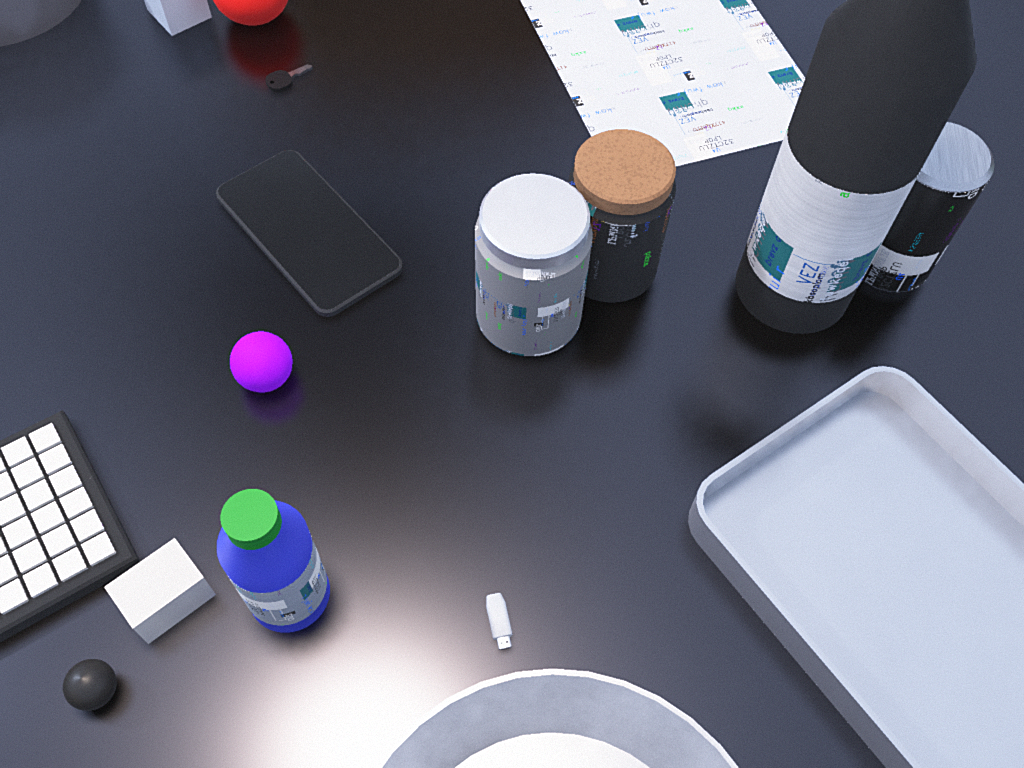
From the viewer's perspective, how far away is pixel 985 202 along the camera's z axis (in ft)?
2.682

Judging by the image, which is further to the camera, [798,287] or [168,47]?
[168,47]

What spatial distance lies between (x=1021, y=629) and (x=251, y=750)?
484 millimetres

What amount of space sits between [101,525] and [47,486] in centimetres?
4.9

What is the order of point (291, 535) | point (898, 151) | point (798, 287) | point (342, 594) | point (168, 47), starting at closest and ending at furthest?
point (291, 535) → point (898, 151) → point (342, 594) → point (798, 287) → point (168, 47)

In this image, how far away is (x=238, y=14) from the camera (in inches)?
34.49

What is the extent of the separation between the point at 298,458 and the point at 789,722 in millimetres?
361

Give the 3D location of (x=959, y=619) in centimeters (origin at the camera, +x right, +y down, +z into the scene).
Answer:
(28.6, 15.0, 63.1)

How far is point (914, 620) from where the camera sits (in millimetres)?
630

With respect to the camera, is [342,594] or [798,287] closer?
[342,594]

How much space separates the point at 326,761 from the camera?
58.1 cm

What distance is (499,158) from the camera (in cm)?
83.1

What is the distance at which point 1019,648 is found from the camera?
622mm

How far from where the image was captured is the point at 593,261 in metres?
0.714

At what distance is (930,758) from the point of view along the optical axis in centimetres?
58.6

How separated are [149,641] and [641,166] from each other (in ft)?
1.457

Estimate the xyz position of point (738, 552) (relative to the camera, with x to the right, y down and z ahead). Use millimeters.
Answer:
(149, 111, 651)

